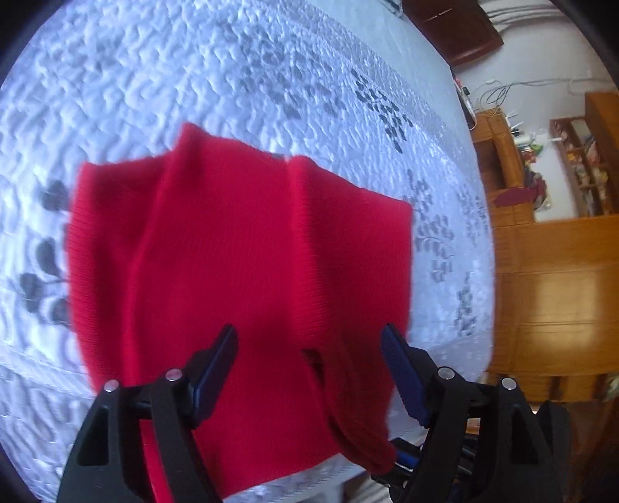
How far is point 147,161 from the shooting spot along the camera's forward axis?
0.114 metres

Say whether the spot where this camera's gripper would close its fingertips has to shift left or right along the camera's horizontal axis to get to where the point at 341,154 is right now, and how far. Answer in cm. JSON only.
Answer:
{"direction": "right", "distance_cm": 3.8}

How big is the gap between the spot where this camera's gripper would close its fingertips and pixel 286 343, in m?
0.043

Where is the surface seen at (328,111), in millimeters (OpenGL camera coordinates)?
(24, 185, -246)

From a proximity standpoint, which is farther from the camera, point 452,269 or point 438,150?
point 438,150

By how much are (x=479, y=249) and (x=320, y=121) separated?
59.5cm

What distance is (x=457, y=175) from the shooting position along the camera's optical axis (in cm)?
51.0

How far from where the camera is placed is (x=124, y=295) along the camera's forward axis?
0.322ft

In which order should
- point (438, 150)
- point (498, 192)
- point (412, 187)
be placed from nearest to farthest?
point (412, 187)
point (438, 150)
point (498, 192)

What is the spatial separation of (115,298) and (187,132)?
4.58 inches

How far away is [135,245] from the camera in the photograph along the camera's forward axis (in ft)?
0.349

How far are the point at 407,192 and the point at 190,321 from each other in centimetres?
34.3

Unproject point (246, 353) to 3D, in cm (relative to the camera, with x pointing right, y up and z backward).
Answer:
(-4.1, -5.9, -14.5)

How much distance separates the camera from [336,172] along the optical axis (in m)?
0.238

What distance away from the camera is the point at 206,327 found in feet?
0.417

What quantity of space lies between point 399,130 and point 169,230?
0.413 metres

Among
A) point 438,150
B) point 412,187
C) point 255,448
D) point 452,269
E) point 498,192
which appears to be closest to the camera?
point 255,448

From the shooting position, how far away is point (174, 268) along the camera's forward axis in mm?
119

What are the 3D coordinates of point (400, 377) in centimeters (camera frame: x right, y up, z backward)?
(3.7, -4.6, -8.4)

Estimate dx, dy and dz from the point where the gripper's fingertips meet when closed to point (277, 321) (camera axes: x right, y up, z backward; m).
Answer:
(-0.021, -0.005, -0.032)

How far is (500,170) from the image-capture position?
1372 mm

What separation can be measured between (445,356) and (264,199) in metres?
0.423

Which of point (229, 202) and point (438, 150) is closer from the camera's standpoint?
point (229, 202)

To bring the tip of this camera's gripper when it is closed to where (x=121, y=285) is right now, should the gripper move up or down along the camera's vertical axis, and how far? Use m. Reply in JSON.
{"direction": "up", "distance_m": 0.023}

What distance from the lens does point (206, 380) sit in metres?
0.069

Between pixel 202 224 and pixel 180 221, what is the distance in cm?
1.5

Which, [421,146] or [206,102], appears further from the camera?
[421,146]
